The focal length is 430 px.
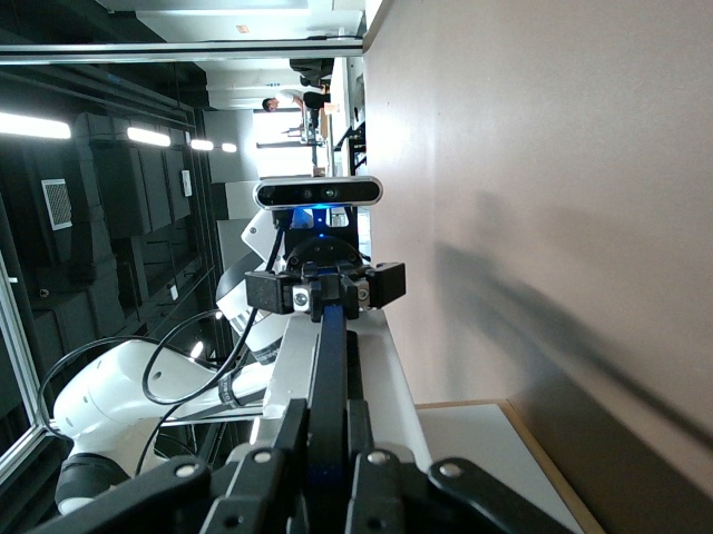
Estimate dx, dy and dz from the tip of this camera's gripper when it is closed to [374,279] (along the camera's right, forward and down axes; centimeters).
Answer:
(2.2, 14.4, -5.2)

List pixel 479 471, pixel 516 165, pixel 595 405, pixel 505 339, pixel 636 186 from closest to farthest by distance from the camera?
1. pixel 479 471
2. pixel 636 186
3. pixel 595 405
4. pixel 516 165
5. pixel 505 339

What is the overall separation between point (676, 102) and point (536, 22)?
156 millimetres

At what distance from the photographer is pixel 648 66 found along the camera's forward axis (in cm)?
20.5

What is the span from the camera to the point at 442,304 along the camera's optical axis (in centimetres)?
60.6

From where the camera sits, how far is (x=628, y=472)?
23.6cm

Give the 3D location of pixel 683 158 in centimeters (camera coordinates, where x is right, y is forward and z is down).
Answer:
(14.3, 18.8, -4.9)

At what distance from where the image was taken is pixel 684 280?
0.629ft

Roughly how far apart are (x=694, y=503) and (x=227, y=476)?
209mm

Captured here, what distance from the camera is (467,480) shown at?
107 millimetres

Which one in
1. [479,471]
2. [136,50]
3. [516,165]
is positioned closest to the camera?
[479,471]

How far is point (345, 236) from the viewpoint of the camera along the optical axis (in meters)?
0.362

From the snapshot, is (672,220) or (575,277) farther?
(575,277)

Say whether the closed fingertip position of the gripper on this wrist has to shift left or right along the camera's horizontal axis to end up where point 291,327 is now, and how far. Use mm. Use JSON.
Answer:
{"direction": "left", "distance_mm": 35}

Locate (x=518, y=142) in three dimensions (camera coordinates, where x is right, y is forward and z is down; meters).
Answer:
(0.129, 0.347, -0.102)

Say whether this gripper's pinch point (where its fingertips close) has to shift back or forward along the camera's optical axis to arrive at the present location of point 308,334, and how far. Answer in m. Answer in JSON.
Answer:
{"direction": "forward", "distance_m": 0.115}

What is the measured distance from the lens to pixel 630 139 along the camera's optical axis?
221 millimetres

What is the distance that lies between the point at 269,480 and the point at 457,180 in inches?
17.83

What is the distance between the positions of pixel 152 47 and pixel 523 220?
127.1cm

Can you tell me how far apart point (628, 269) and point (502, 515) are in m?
0.183

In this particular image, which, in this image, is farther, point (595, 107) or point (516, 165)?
point (516, 165)

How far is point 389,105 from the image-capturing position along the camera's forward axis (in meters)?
0.914

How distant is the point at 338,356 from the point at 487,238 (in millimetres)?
279

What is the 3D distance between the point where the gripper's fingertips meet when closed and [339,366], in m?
0.029

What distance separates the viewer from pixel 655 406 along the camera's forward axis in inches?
8.41

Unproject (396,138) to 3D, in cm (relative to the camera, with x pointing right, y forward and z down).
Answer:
(7.4, 86.8, -26.3)

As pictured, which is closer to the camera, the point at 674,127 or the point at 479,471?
the point at 479,471
